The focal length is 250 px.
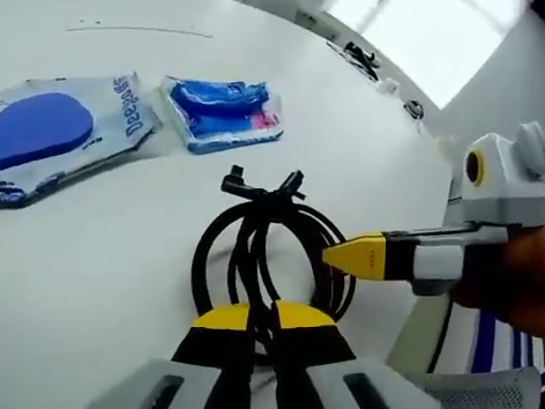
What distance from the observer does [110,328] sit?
10.0 cm

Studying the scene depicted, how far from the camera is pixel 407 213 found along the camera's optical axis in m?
0.373

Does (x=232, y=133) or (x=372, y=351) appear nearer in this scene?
(x=372, y=351)

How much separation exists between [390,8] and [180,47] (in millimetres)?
2585

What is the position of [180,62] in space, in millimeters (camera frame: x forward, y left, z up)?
(279, 126, 195)

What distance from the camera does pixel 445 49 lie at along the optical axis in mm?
1473

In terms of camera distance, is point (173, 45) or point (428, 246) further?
point (173, 45)

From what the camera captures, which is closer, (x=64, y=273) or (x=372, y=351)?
(x=64, y=273)

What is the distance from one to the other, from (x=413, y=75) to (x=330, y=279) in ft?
8.033

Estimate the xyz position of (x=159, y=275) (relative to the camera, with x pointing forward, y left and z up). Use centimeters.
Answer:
(13.5, 6.9, -4.4)

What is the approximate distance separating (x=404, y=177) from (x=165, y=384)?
53.3 cm

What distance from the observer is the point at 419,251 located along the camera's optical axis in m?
0.121

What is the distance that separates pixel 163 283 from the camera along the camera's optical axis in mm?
133

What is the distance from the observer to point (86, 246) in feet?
0.379

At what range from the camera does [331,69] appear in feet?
2.357

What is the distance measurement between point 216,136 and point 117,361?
200 mm

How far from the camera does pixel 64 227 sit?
112 mm

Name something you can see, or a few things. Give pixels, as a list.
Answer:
- white table [60,290]
- black coiled cable [254,238]
- blue oval lid [37,133]
